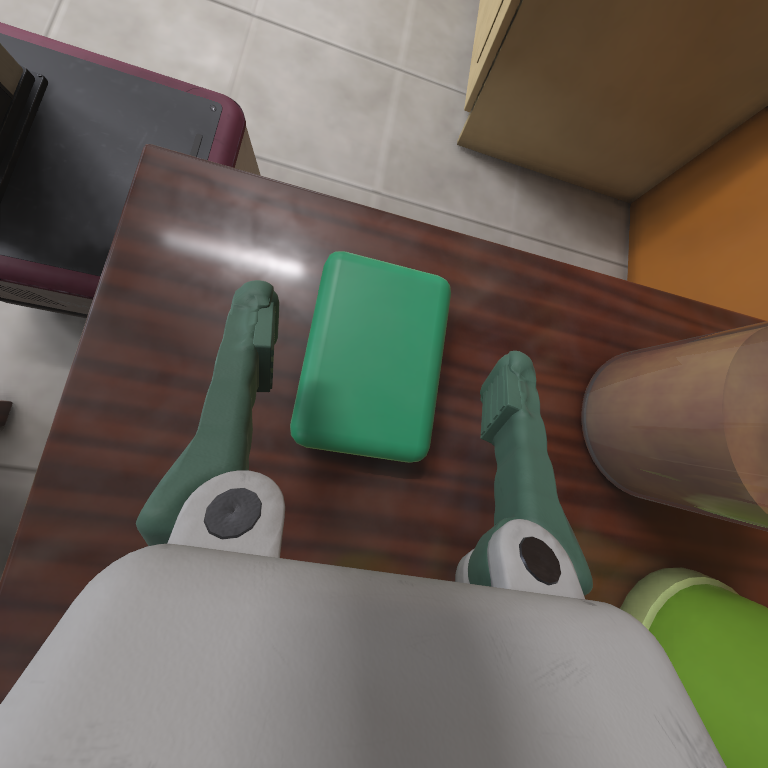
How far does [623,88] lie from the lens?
637 millimetres

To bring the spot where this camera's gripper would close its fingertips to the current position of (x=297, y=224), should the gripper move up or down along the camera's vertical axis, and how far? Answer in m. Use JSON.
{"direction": "up", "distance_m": 0.101}

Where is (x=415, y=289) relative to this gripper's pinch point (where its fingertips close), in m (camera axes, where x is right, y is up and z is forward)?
(0.018, 0.043, 0.052)

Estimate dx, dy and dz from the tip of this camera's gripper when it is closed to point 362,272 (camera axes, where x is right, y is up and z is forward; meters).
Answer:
(-0.017, 0.052, 0.047)

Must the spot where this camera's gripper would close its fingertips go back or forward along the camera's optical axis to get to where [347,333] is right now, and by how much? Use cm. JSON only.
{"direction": "forward", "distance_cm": 4.1}

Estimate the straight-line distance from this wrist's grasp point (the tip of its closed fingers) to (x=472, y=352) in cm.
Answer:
11.5

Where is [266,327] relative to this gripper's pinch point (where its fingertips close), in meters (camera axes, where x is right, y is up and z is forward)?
(-0.044, 0.001, -0.035)

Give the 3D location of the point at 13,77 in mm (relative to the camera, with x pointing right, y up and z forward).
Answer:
(-502, 415, 386)

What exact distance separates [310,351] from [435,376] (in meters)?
0.080

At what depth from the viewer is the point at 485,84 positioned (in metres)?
0.671

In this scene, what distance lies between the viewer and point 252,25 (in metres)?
0.749

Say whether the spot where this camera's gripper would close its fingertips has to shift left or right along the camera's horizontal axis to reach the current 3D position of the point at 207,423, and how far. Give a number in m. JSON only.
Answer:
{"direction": "left", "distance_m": 0.045}

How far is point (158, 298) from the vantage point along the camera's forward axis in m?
0.191

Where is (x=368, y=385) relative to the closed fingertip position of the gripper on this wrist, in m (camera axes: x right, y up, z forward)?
(-0.013, -0.020, 0.039)

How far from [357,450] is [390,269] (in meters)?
0.117

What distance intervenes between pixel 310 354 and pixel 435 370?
79mm

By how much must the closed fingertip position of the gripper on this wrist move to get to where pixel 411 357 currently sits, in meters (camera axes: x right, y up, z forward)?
(0.014, -0.002, 0.046)

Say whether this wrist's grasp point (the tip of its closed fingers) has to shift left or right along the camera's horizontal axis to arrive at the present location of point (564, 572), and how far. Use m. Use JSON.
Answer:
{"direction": "right", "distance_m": 0.036}

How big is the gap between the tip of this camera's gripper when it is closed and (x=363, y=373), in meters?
0.044

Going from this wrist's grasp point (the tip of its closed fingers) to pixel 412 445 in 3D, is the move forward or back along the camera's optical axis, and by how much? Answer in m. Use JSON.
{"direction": "forward", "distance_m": 0.040}
